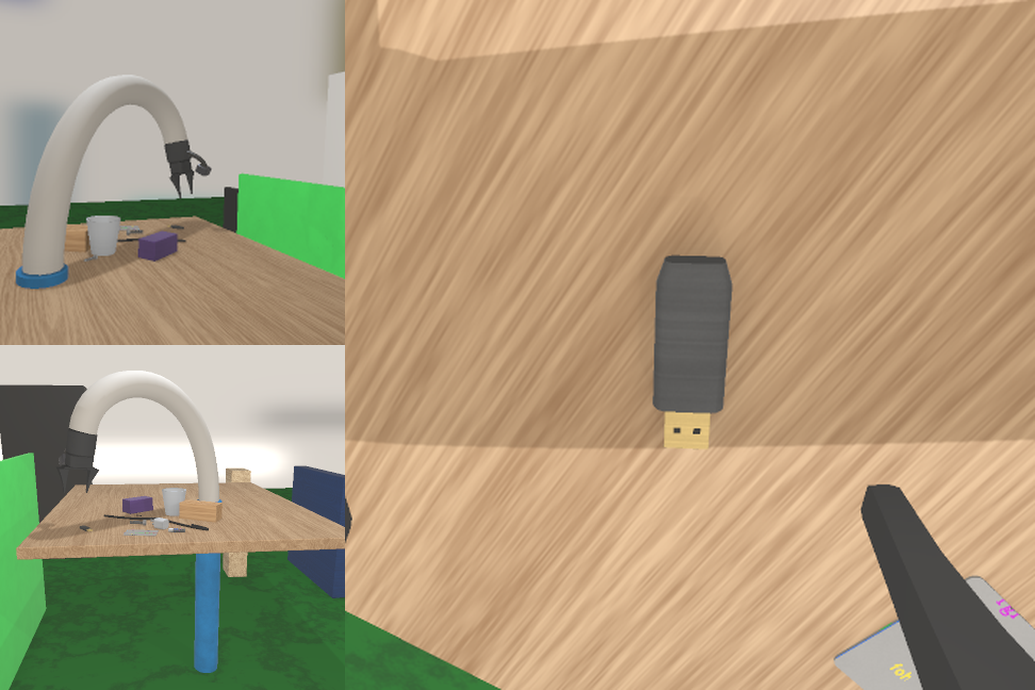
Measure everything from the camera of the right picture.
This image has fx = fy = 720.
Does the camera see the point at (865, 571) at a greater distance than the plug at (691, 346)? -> Yes
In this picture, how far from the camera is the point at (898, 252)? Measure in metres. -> ~0.178 m
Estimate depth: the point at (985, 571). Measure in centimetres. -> ~22.0 cm
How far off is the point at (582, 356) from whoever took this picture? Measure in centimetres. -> ~18.8 cm
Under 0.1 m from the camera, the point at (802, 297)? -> No
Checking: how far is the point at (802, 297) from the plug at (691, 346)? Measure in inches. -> ~1.2 in
